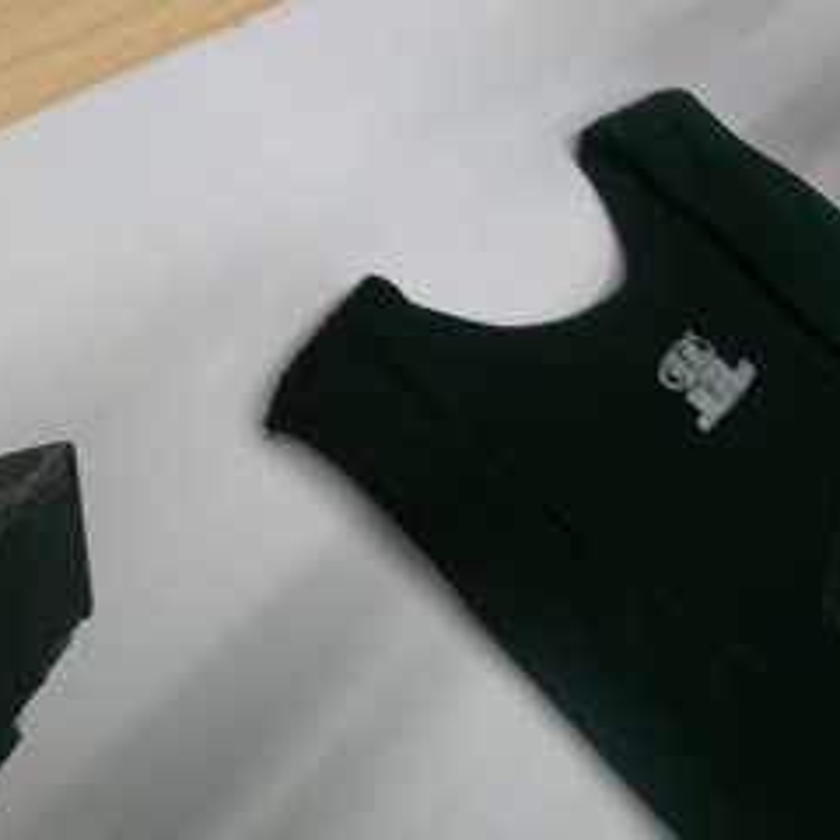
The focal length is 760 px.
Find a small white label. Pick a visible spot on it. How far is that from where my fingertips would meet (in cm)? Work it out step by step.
Where the fingertips would meet: pixel (453, 470), depth ≈ 11.4 cm
Small white label: pixel (694, 372), depth ≈ 22.4 cm
Forward = object depth − fingertip depth = 22.4 − 11.4 = 11.0 cm
Right of the fingertips ≈ 8.1 cm
Down from the fingertips ≈ -2.2 cm
Distance = √(forward² + right² + down²) = √(11.0² + 8.1² + (-2.2)²) = 13.8 cm
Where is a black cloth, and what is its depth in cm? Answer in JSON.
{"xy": [621, 530], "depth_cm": 19.5}
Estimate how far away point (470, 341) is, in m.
0.215
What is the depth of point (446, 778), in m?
0.162
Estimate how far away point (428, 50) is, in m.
0.277
